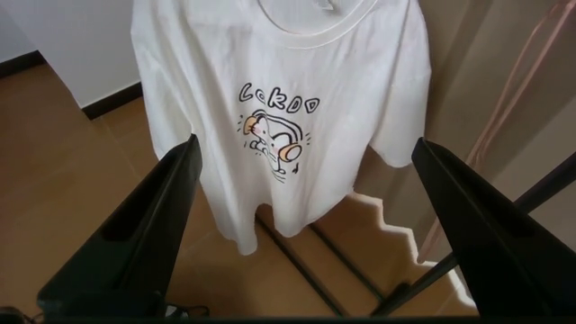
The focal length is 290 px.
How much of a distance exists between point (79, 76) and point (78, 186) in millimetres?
586

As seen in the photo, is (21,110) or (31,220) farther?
(21,110)

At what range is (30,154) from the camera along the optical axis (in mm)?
1468

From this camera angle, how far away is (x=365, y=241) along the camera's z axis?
47.19 inches

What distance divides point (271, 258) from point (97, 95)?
4.339 feet

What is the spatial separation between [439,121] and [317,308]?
0.779 meters

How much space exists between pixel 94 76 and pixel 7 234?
849 millimetres

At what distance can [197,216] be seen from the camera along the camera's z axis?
4.209 ft

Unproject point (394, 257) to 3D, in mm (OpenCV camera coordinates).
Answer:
(436, 382, 1157)

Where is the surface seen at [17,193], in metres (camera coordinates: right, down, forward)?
(-1.274, 0.141, 1.339)

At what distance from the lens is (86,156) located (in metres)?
1.459

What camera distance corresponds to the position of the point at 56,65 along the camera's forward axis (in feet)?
4.547

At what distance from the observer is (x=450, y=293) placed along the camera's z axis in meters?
1.083

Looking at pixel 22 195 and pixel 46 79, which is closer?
pixel 22 195

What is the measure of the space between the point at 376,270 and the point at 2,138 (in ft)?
6.609

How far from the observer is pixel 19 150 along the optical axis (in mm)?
1484

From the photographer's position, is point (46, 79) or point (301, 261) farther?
point (46, 79)

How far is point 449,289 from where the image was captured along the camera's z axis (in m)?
1.090

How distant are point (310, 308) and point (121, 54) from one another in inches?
62.13

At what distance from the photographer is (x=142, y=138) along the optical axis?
152.8cm

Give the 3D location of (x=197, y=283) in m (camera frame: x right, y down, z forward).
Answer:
(-0.350, 0.475, 1.127)
